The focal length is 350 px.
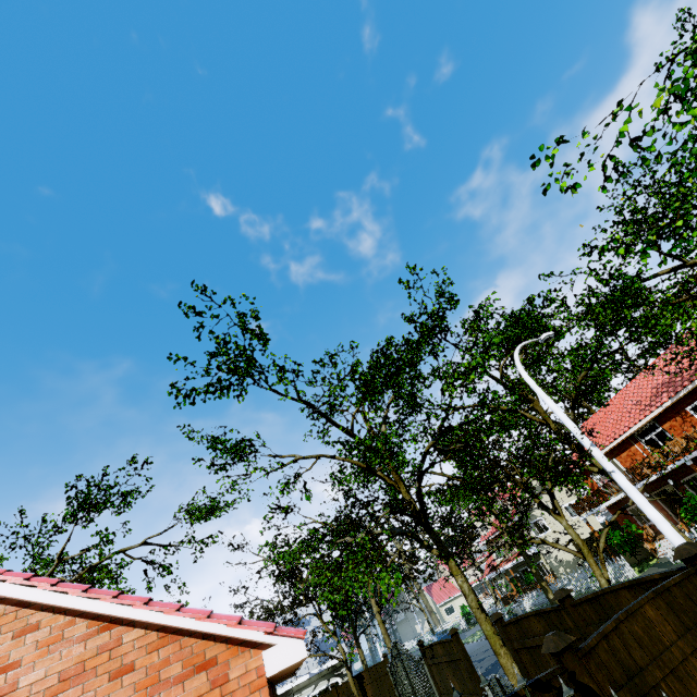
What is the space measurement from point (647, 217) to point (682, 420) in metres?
15.6

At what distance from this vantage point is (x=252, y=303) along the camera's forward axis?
11344 mm

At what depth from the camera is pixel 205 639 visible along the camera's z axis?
17.6ft

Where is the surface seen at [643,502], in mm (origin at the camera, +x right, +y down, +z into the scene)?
(6974, 3648, 8250)

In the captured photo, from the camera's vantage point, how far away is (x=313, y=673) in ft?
61.6

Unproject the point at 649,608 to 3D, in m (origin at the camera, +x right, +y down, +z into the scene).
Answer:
(3.59, 3.10, 4.16)

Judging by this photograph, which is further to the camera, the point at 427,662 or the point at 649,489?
the point at 649,489

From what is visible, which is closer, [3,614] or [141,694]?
[141,694]

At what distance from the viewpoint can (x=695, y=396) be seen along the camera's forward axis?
21.1m

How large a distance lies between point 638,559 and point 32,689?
32.7 m

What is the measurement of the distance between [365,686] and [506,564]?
73.0 ft

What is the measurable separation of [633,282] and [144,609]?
14878mm

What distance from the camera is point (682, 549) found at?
4684 millimetres

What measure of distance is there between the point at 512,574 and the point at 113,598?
128 ft

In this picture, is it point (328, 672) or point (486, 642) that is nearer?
point (328, 672)

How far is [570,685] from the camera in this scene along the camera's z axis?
357 cm

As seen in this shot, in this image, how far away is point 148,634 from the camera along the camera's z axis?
533 centimetres

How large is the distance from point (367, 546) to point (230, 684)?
1008 centimetres

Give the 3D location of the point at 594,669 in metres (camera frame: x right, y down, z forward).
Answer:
(2.60, 3.39, 3.69)

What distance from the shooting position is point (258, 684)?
512 cm

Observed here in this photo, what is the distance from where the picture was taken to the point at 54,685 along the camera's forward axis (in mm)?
4840

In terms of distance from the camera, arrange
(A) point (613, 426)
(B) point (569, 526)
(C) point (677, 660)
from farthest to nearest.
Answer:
(A) point (613, 426) > (B) point (569, 526) > (C) point (677, 660)

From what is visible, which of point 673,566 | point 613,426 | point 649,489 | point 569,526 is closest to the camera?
point 569,526
